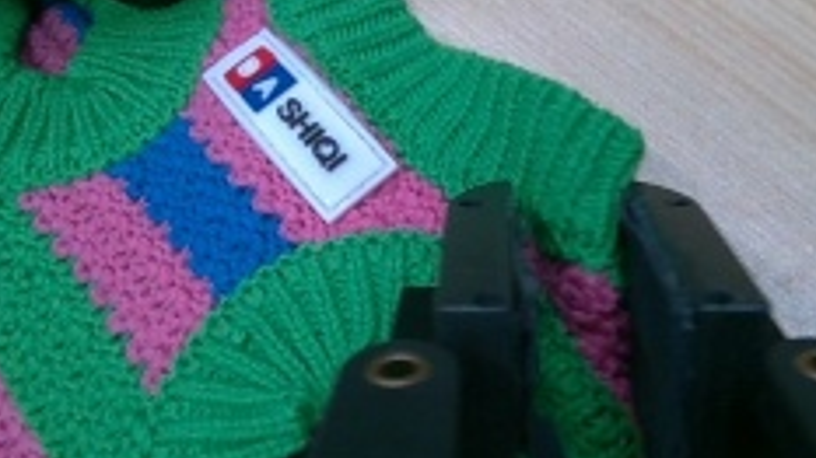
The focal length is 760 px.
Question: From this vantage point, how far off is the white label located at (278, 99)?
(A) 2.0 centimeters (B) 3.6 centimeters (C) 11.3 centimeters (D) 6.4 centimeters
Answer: C

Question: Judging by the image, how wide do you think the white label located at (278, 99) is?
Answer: 1.2 centimeters

